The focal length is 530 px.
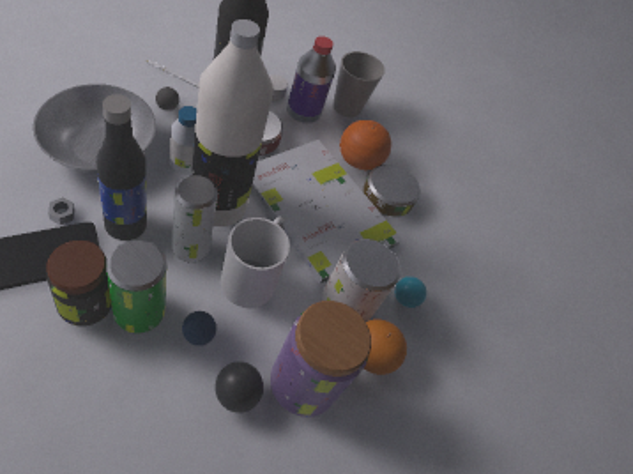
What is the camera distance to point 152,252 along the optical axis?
1.932ft

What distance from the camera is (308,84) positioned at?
0.869 meters

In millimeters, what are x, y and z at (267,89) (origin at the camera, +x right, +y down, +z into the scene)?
(-56, -170, 603)

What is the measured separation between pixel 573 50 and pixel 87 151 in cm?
109.1

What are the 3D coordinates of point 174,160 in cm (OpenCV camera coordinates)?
(-21.9, -11.8, 79.5)

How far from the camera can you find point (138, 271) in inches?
22.51

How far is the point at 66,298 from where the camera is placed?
57.8cm

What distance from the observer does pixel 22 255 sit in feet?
2.180

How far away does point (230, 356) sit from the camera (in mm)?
674

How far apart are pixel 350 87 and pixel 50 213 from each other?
0.523m

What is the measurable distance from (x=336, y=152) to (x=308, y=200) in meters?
0.134

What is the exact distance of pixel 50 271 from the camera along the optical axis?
0.569 m

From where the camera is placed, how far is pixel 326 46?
0.831 metres

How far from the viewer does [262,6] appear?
2.476 ft

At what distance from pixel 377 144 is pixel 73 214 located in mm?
470

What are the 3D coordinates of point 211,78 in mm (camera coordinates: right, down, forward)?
(-118, -178, 582)
